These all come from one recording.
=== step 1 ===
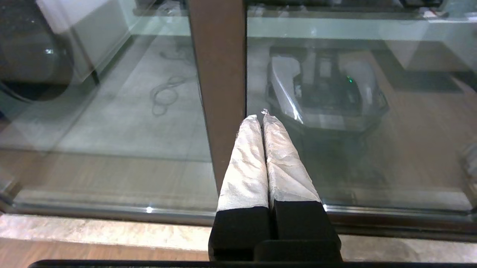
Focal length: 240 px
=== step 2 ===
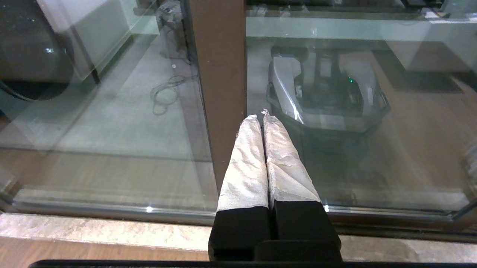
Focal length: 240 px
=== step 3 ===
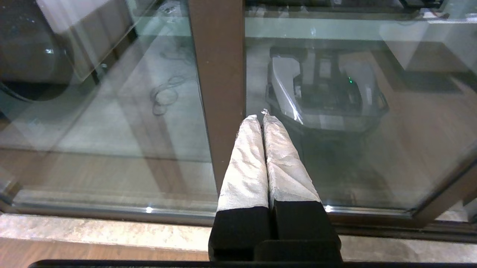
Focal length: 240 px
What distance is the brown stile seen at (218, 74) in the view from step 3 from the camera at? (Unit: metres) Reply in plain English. Measured from the camera, the brown stile seen at (218, 74) in the view from step 3 is 0.242 meters away.
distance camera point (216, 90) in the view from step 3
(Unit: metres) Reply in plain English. From where the picture was taken, point (216, 90) in the view from step 3 is about 0.260 meters away.
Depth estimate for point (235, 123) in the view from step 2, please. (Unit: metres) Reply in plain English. From the lens, point (235, 123) in the view from step 2 is about 0.301 meters away.
